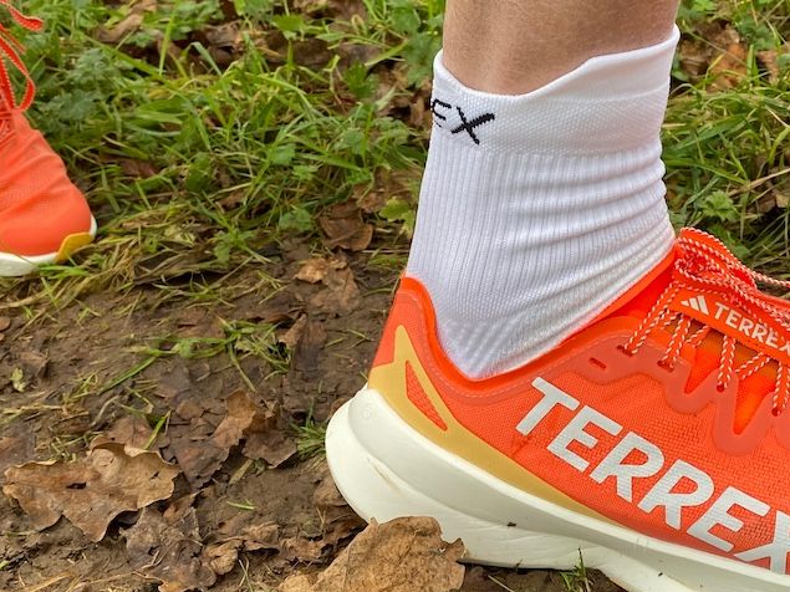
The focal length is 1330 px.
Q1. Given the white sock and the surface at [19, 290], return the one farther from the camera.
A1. surface at [19, 290]

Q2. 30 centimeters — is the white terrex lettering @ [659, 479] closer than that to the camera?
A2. no

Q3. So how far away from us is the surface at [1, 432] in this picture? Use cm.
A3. 65.8

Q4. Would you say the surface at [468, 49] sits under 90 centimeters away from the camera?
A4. yes

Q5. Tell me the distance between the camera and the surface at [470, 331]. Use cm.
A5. 50.1

